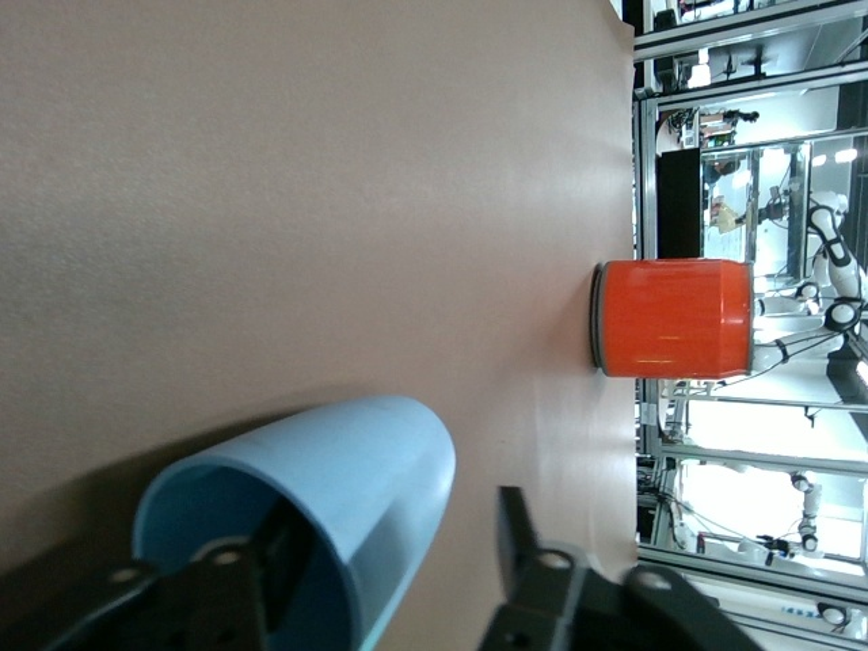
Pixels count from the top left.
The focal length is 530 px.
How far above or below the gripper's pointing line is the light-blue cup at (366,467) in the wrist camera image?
22mm up in the wrist view.
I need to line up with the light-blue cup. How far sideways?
11mm to the left, approximately.
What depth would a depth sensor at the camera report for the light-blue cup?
157mm, roughly.
